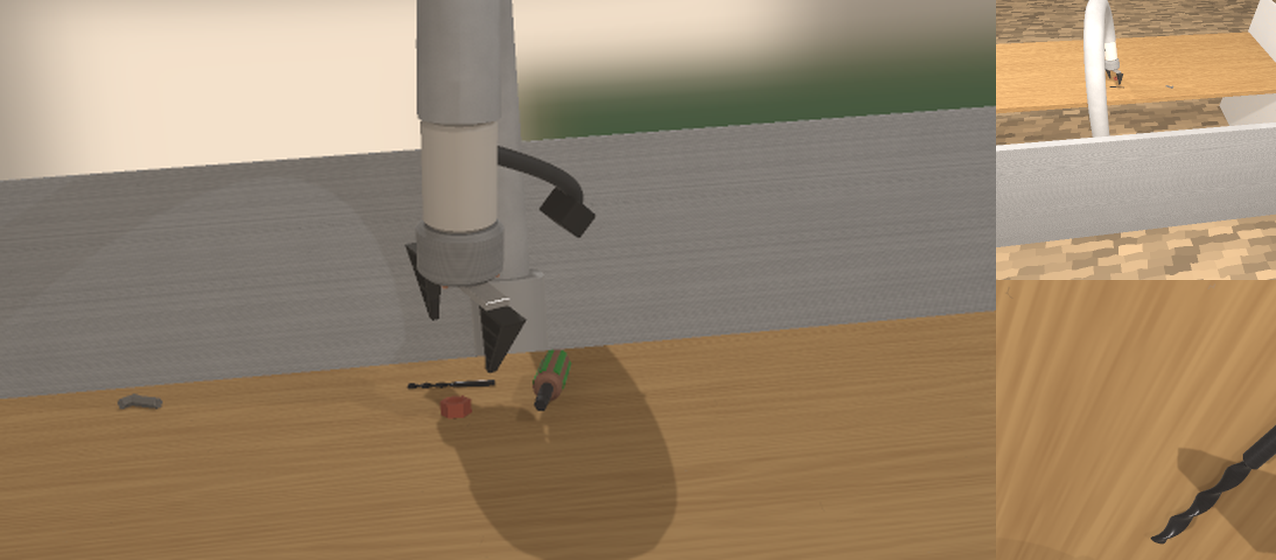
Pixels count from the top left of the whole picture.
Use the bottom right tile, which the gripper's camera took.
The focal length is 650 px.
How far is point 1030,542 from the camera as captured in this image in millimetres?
191

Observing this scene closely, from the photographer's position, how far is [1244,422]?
14.3 cm

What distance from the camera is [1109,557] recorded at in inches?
7.23

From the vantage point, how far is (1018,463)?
0.173 metres

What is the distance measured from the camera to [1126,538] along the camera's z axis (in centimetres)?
17.7

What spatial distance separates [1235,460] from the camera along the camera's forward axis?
0.149m
